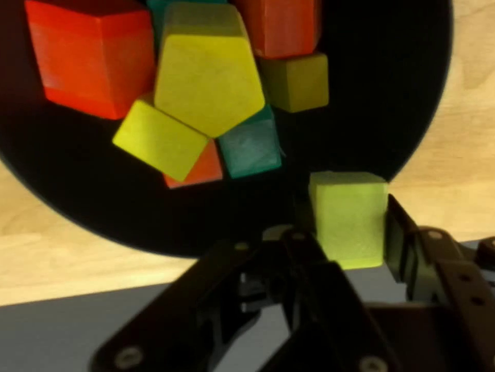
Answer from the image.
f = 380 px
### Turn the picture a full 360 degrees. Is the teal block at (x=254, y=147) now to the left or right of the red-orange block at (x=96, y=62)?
right

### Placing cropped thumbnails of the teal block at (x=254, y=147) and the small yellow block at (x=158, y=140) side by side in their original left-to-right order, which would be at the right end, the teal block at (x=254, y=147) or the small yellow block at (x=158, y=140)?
the teal block

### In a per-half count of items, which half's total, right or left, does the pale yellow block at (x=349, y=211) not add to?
left

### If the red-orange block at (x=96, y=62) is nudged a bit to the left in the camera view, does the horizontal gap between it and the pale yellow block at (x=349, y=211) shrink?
no

